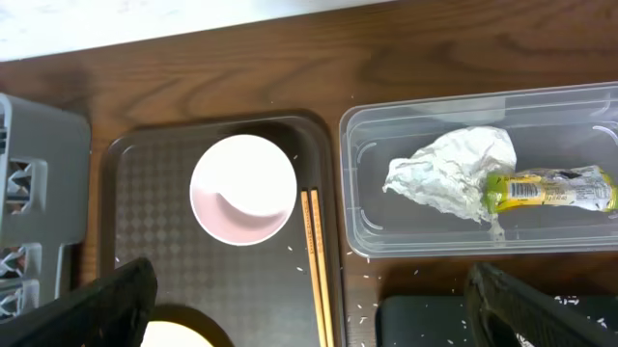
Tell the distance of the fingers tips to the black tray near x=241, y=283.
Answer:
The black tray near x=241, y=283 is 30.6 centimeters away.
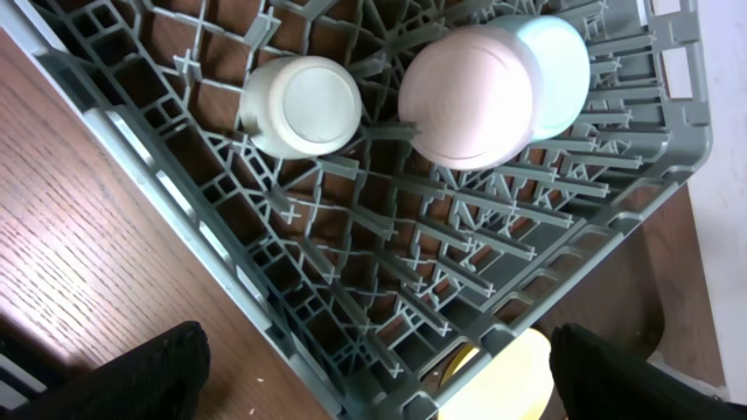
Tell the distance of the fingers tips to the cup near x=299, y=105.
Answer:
The cup near x=299, y=105 is 16.7 centimeters away.
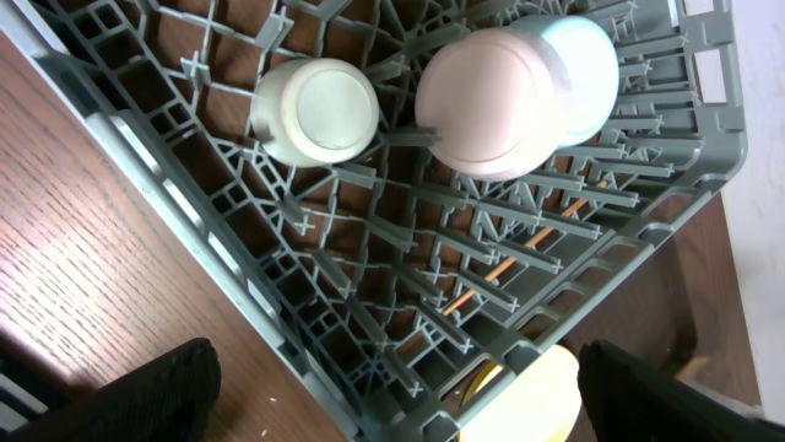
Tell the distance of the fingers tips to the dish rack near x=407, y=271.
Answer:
The dish rack near x=407, y=271 is 27.0 centimeters away.
